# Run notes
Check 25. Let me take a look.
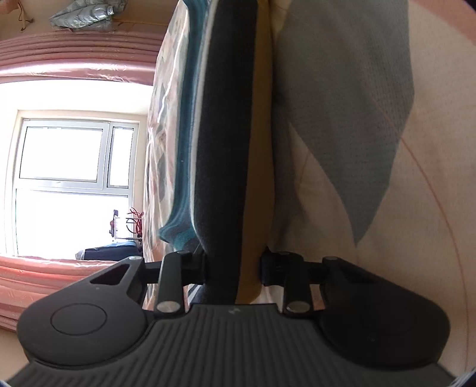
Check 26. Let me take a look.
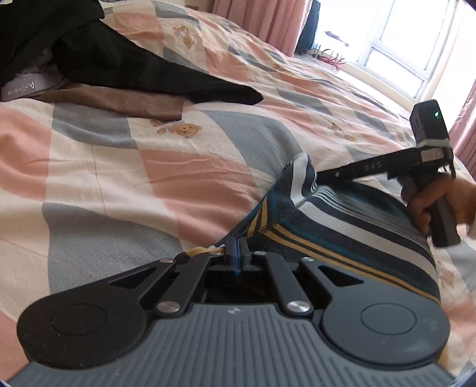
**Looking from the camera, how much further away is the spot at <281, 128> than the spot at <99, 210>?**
The gap is 0.19 metres.

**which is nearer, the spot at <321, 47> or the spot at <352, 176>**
The spot at <352, 176> is closer to the camera.

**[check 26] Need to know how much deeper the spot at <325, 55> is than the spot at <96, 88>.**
It's 1.37 metres deeper.

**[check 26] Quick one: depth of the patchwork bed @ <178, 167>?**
I'd say 0.24 metres.

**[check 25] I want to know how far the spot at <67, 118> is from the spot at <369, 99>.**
roughly 2.73 metres

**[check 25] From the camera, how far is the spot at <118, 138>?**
It's roughly 2.20 metres from the lens.

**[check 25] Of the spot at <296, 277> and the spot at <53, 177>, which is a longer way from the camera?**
The spot at <53, 177> is the farther one.

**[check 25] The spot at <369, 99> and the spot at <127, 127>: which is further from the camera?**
The spot at <127, 127>.

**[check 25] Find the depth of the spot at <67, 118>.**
Somewhere near 1.86 metres.

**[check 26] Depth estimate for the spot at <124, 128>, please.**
It's roughly 0.27 metres from the lens.

